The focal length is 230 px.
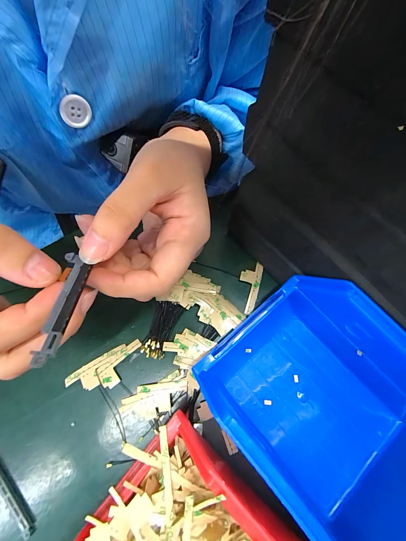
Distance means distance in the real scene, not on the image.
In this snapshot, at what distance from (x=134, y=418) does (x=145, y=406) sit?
1.1 centimetres

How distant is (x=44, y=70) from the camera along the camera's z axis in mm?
128

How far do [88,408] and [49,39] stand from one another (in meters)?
0.235

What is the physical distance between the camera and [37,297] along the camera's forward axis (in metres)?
0.107

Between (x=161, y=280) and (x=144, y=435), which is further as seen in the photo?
(x=144, y=435)

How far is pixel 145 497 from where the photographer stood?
0.126 m

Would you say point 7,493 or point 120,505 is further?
point 7,493

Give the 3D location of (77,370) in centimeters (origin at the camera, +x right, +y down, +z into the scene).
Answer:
(-10.1, 8.0, 18.0)

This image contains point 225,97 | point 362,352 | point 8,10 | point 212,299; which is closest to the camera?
point 8,10

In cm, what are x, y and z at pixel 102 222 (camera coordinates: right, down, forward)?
(-5.1, -2.5, 11.6)

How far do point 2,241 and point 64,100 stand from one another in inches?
4.34

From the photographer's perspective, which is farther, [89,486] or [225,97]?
[225,97]

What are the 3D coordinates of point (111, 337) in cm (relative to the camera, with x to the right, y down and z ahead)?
(-7.8, 5.7, 19.2)

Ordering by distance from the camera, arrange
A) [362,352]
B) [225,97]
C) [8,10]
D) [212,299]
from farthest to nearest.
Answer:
[225,97] → [212,299] → [362,352] → [8,10]

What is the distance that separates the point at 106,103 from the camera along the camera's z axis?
160mm

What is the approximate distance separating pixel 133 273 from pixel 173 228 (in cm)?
3.6

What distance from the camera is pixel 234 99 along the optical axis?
0.220 m

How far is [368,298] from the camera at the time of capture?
5.17 inches

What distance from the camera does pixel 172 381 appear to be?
0.579 feet

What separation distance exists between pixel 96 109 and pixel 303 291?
0.199m

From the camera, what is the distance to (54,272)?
0.112m

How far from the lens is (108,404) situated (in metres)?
0.173

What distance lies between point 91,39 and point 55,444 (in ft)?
0.882
